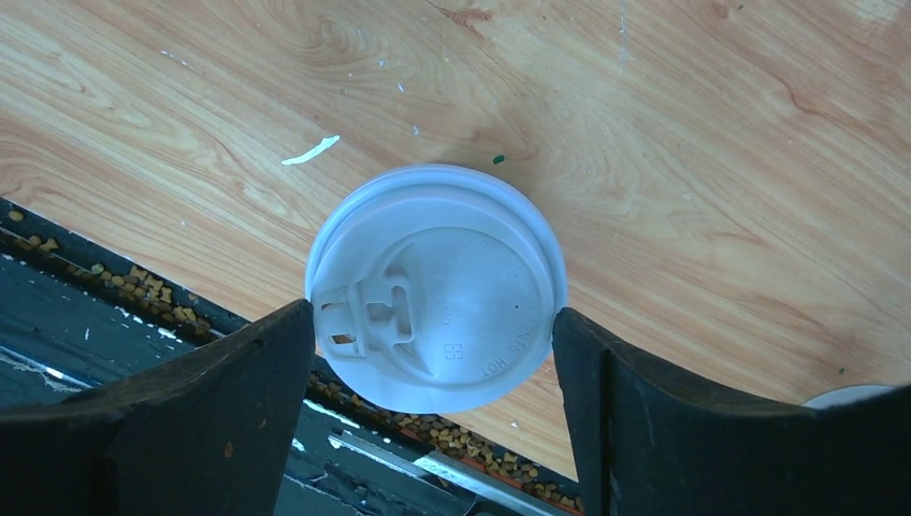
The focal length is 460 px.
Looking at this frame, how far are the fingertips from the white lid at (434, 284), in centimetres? Distance is 1.0 centimetres.
